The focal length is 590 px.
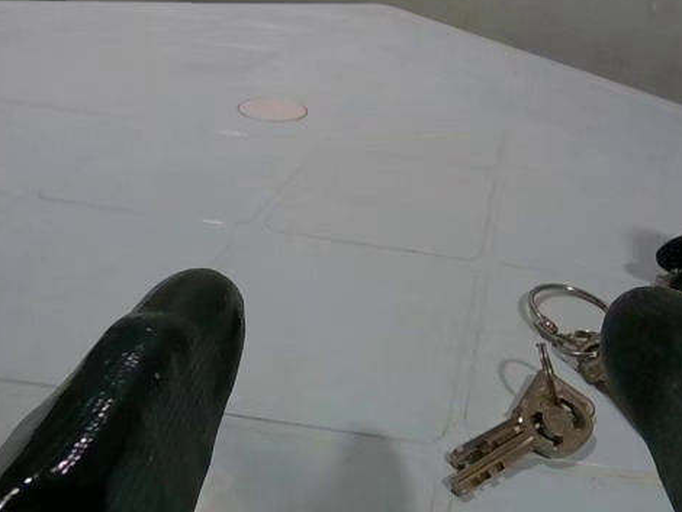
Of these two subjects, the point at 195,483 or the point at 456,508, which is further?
the point at 456,508

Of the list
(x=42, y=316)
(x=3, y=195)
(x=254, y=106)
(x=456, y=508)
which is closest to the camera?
(x=456, y=508)

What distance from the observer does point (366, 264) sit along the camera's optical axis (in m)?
0.26

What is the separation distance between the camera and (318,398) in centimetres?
19.4

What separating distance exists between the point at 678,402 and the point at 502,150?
0.34m

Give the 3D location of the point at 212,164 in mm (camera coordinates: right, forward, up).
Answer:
(-73, 337, 52)

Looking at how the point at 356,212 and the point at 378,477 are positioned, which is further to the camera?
the point at 356,212

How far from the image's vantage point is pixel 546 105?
1.658 ft

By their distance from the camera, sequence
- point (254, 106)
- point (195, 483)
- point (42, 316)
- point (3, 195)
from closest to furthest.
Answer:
point (195, 483)
point (42, 316)
point (3, 195)
point (254, 106)

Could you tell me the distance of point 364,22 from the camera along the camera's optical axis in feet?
2.56

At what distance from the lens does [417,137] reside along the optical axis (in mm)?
408

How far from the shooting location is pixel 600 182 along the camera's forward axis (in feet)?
1.21

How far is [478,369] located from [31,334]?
15.8 centimetres

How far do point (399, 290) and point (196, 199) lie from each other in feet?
0.39

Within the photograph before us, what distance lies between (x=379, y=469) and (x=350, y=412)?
2.3cm

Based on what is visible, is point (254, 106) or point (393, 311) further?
point (254, 106)

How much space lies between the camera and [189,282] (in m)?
0.10

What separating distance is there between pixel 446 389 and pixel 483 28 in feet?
2.62

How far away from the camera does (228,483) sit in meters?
0.17

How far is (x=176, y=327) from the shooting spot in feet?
0.25

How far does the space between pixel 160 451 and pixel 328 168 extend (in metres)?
0.29

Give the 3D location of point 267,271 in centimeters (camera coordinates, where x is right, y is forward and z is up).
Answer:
(-3.1, 25.3, -0.7)

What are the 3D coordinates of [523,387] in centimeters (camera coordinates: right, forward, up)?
(6.5, 20.4, -4.7)
